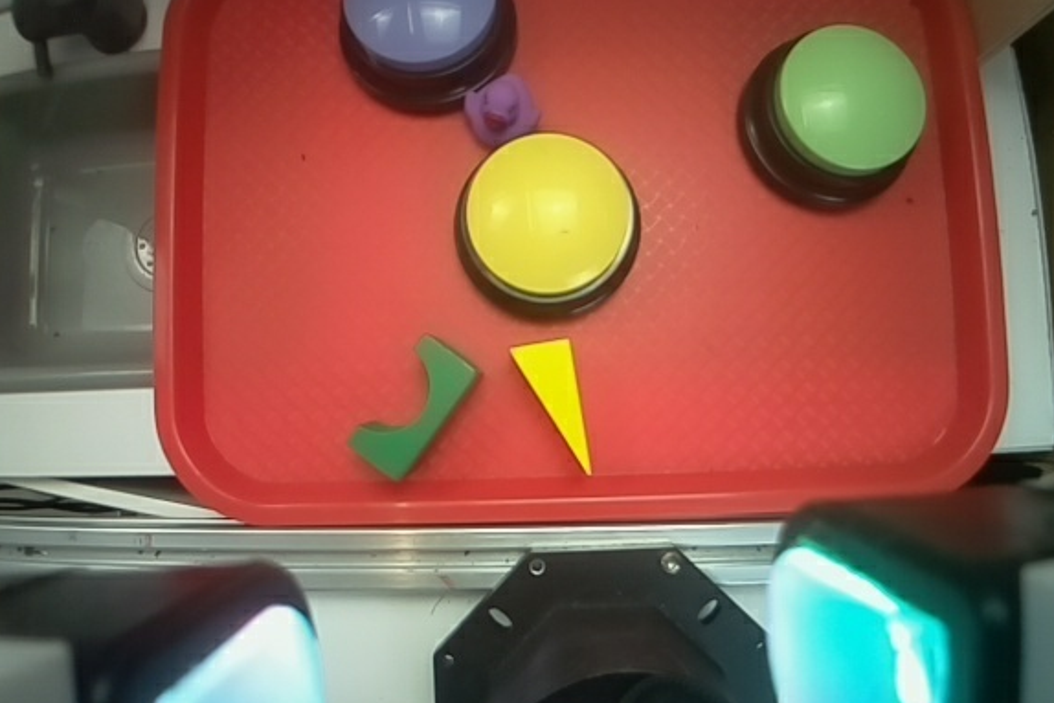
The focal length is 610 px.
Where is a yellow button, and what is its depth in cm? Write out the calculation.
Position in the image: (546, 213)
Edge pixels: (458, 223), (638, 223)
Apparent size = 638 − 458 = 180 px
Real size ≈ 7.9 cm
Distance = focal length × real size ÷ apparent size = 610 × 7.9 ÷ 180 = 26.8 cm
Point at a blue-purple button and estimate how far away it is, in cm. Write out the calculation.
Position in the image: (428, 6)
Edge pixels: (340, 22), (515, 22)
Apparent size = 515 − 340 = 175 px
Real size ≈ 8.0 cm
Distance = focal length × real size ÷ apparent size = 610 × 8.0 ÷ 175 = 27.9 cm
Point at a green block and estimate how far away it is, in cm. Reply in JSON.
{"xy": [428, 424], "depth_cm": 26.3}
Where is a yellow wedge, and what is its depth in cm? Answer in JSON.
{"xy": [553, 397], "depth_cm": 26.2}
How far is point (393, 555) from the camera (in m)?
0.28
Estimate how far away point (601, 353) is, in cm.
29.2
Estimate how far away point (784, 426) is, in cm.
29.2
